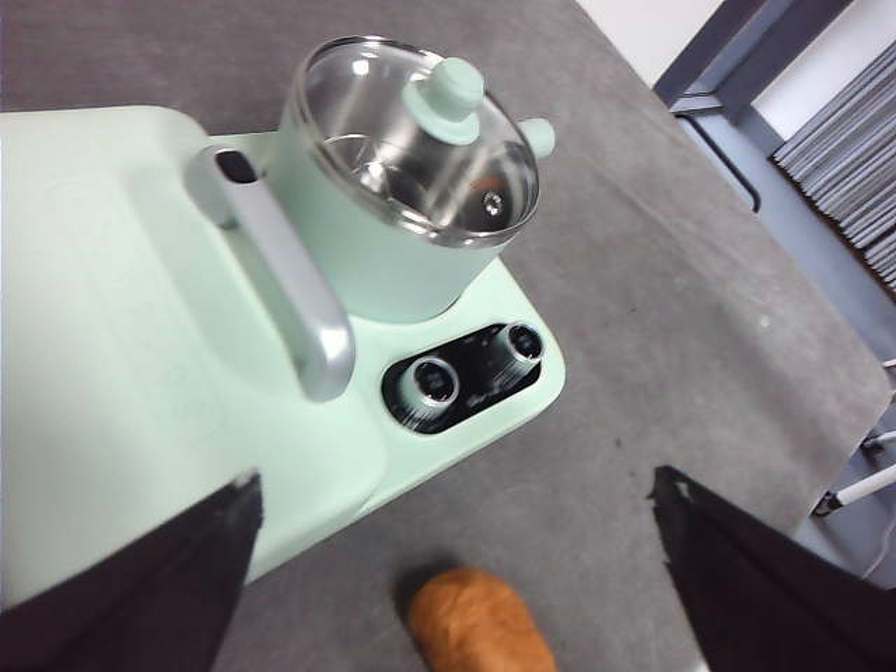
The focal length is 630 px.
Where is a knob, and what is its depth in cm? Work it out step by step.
Position in the image: (427, 384)
Opposite edges: (428, 356), (428, 419)
Span in the image = 419 - 356 = 63 px
Actual span ≈ 3.7 cm
Depth = focal length · actual span / span in the image = 630 · 3.7 / 63 = 37.0 cm
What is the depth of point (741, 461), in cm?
59.1
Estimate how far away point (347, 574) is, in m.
0.367
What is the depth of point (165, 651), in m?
0.090
